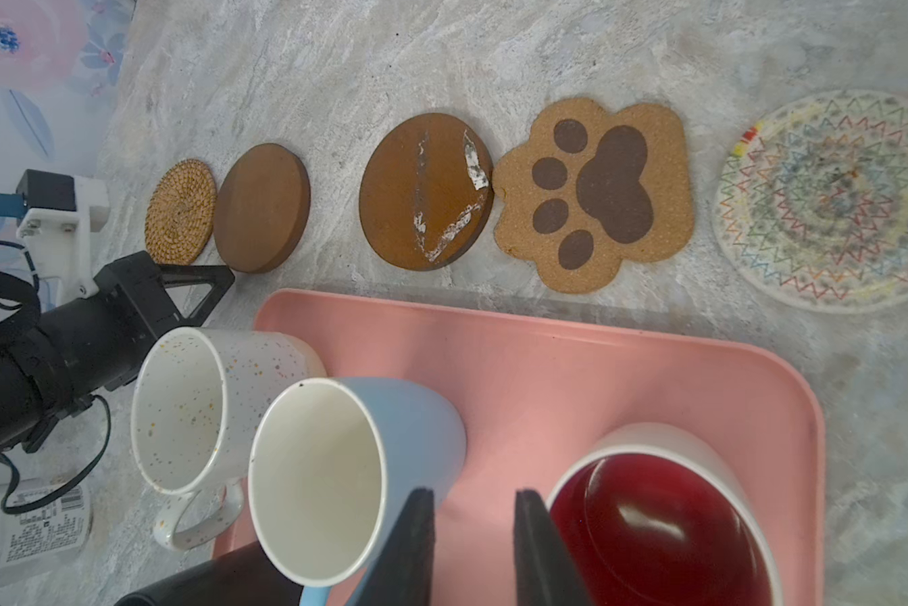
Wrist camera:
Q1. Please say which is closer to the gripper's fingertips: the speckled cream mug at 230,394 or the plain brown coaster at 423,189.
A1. The speckled cream mug

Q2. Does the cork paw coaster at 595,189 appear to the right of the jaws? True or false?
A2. True

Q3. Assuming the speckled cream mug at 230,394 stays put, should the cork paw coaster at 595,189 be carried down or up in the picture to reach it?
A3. Down

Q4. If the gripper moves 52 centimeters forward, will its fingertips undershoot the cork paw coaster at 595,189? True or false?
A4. False

